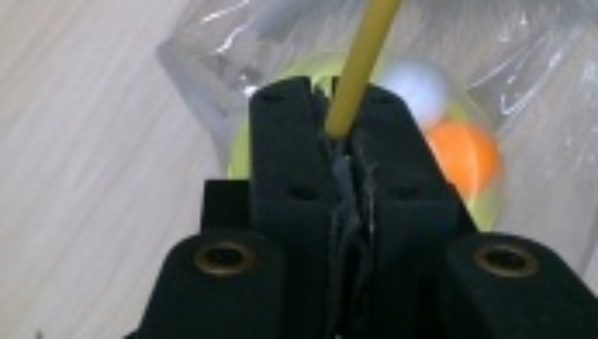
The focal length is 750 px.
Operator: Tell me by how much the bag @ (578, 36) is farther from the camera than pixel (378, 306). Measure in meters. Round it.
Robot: ~0.36 m
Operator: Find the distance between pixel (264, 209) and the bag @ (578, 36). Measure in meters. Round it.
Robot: ~0.40 m
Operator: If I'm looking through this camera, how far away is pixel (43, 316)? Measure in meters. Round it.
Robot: ~0.49 m
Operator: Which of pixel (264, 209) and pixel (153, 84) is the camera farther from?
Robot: Pixel (153, 84)
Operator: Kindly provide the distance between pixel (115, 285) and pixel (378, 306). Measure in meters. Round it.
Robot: ~0.42 m
